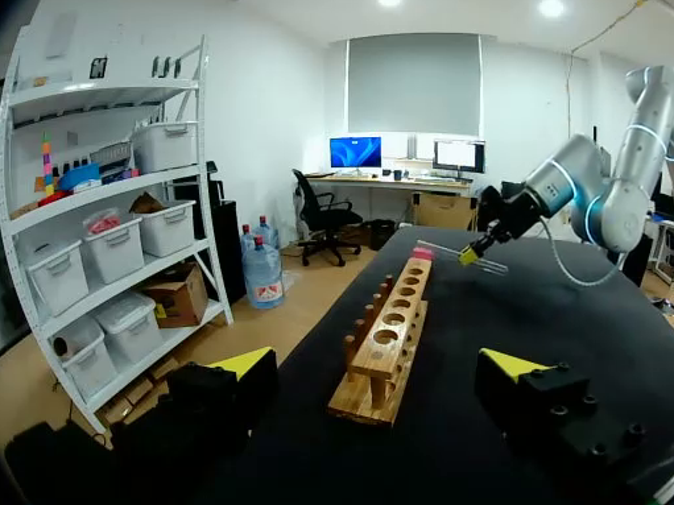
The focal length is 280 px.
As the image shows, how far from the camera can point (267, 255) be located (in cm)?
178.5

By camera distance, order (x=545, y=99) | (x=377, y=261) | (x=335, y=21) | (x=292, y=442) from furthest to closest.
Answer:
(x=335, y=21), (x=545, y=99), (x=377, y=261), (x=292, y=442)

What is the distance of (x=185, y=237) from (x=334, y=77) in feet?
8.499

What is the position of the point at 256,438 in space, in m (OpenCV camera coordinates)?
(-0.086, 0.182, 0.223)

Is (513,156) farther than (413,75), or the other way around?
(413,75)

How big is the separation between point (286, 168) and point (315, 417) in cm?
274.4

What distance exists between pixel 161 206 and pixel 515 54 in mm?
3198

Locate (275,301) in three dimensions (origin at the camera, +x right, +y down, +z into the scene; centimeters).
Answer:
(-43.2, 33.3, 187.0)

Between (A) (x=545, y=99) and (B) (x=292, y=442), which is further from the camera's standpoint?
(A) (x=545, y=99)

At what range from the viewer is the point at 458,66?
2.124m

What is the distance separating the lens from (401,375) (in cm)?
28.6

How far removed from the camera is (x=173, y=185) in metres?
1.632

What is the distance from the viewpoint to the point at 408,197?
277.7cm

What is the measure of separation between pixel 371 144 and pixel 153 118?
2.146m

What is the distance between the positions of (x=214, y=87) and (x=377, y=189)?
1944mm

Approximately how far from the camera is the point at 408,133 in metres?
2.661

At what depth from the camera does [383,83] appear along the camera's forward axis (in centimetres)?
258.0

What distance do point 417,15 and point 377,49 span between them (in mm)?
728

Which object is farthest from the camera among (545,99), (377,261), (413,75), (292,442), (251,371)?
(413,75)

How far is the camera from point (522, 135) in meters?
2.076

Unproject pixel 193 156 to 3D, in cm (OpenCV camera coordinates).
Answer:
(-79.2, -50.8, 129.7)

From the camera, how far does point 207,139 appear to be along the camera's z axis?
6.096 ft
